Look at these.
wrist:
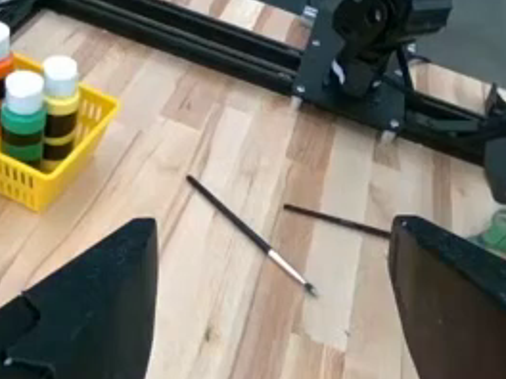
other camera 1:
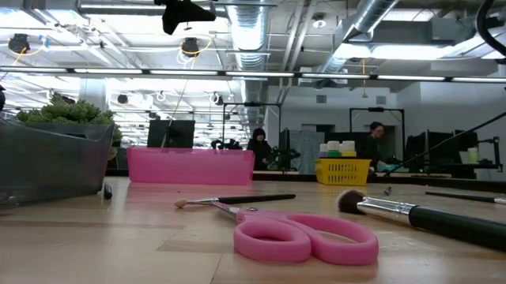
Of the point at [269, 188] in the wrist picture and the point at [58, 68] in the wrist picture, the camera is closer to the point at [58, 68] in the wrist picture.
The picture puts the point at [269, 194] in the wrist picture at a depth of 580 mm.
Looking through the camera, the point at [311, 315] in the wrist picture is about 499 mm away.
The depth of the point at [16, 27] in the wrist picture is 648 mm.
